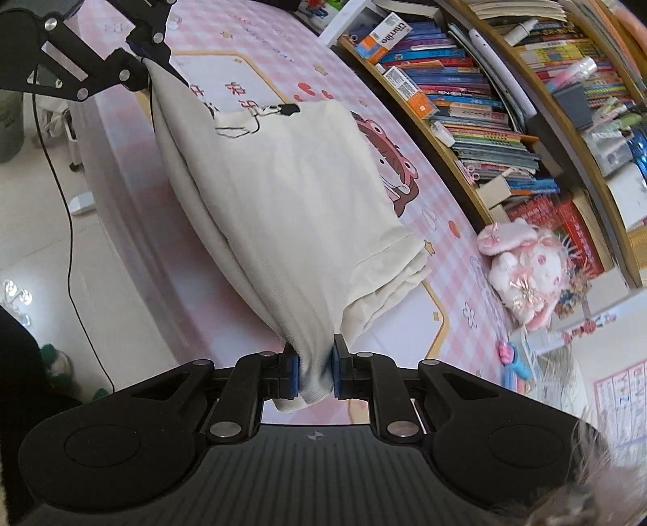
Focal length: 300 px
Input: I want to know how far pixel (517, 295) is from the camera. A rough figure will do.
Output: ~49cm.
Input: Work out how far pixel (486, 276) is from pixel (387, 482). A rough figure will do.
Output: ~59cm.
Input: Does pixel (436, 80) lie beyond 100cm of the camera?
Output: No.
Input: Which lies at the greater depth: pixel (486, 276) or pixel (402, 189)?
Output: Pixel (486, 276).
